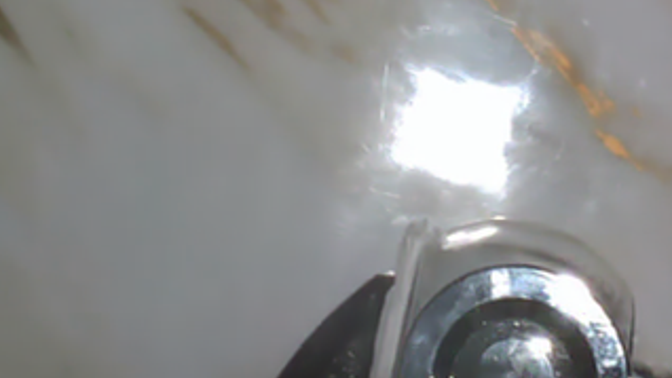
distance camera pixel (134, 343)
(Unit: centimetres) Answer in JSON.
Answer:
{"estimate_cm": 30.9}
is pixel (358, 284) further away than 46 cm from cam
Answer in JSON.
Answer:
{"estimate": false}
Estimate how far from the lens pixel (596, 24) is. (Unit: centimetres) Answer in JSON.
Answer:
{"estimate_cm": 30.2}
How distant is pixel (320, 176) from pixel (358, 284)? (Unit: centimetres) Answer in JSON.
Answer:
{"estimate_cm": 3.7}
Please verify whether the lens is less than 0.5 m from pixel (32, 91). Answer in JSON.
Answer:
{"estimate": true}
